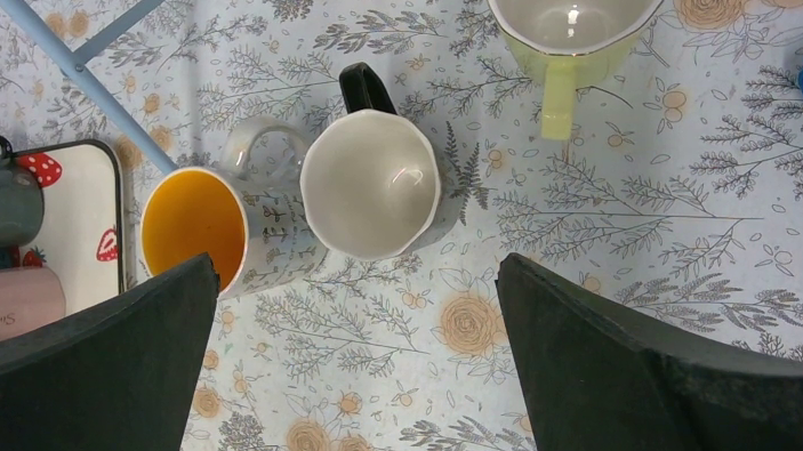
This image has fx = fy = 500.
- Reading this image like a line of English text, which would you reach first, the black handle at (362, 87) or the orange-lined mug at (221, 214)?
- The orange-lined mug
- After a horizontal flip of this frame, like a selfie preview, where would the orange-lined mug appear: left or right?
- Right
- Treating the picture as a map oriented with north at the top, which is further south: the orange-lined mug or the black handle?
- The orange-lined mug
- Viewing this photo on a small screen that starts at the top and scrolls down, which of the black handle or the orange-lined mug comes into view last?
- The orange-lined mug
